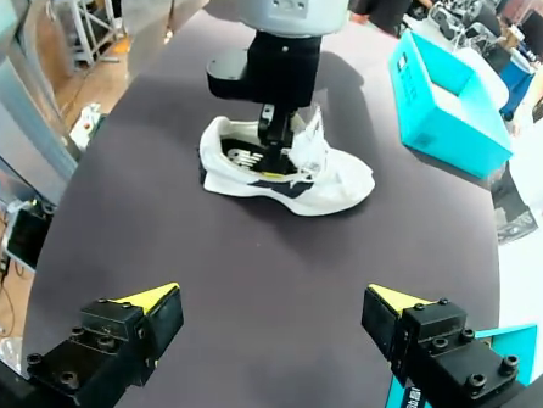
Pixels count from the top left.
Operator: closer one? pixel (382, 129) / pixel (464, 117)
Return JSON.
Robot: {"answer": "pixel (382, 129)"}
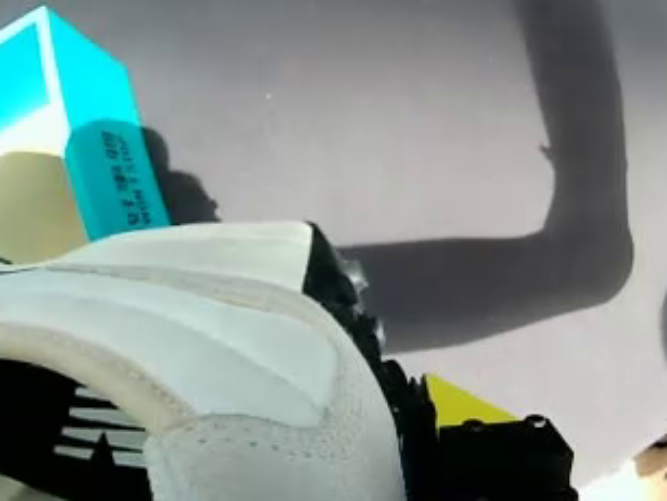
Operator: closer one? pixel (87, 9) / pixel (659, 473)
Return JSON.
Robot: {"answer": "pixel (87, 9)"}
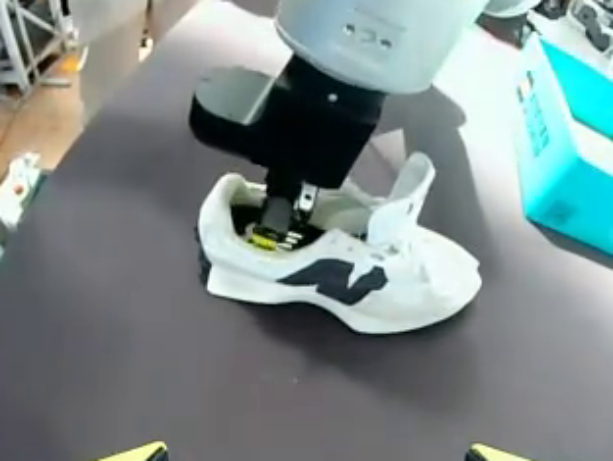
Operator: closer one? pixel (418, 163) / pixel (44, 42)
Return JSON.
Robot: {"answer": "pixel (418, 163)"}
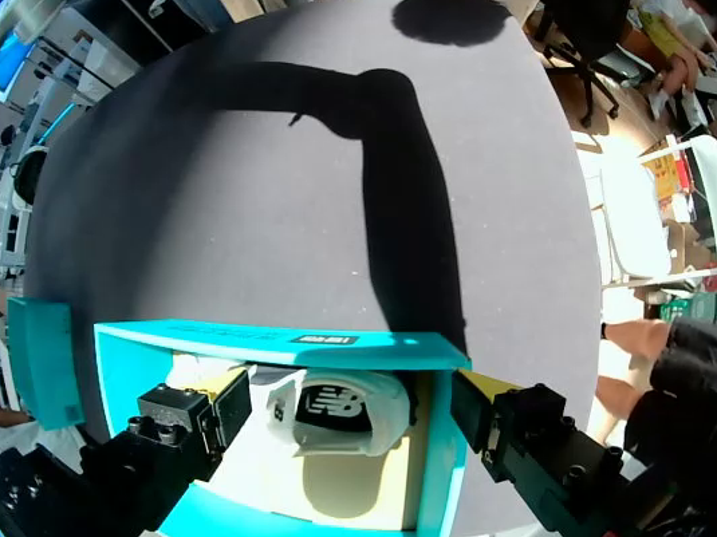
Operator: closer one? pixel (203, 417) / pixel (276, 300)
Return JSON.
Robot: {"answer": "pixel (203, 417)"}
